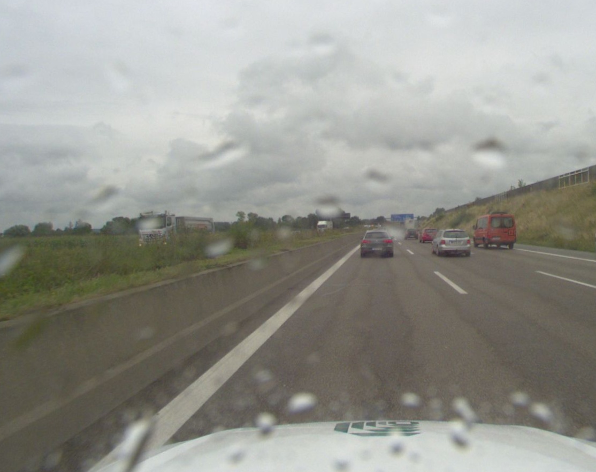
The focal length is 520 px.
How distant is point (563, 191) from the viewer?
61.8m

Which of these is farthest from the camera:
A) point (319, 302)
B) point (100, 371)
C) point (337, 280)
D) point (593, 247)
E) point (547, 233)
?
point (547, 233)

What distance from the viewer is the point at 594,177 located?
56532 millimetres

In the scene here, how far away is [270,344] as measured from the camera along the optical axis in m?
7.11

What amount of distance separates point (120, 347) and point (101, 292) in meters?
0.66

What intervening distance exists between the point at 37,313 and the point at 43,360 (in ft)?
1.25

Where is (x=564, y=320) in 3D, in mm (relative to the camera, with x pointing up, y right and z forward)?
(-1370, 4399, 7985)

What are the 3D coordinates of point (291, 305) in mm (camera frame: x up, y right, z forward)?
(-1363, -49, 10508)

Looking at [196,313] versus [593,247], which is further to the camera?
[593,247]

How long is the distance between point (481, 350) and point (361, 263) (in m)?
16.3

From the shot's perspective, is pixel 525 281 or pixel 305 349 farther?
pixel 525 281

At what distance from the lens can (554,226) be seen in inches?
1894

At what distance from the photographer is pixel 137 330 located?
5.45 meters

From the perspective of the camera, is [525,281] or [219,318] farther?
[525,281]

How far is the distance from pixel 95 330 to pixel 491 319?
605cm

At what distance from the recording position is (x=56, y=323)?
4251 millimetres

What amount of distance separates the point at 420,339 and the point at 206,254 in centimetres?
694

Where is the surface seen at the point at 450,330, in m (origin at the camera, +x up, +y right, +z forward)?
(-1.38, 2.31, 7.48)

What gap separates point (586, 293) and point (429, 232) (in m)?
38.7

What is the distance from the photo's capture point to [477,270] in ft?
58.2

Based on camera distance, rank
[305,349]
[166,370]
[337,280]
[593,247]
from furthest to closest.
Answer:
[593,247], [337,280], [305,349], [166,370]

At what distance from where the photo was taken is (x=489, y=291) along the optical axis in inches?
467

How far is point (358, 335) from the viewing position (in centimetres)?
738
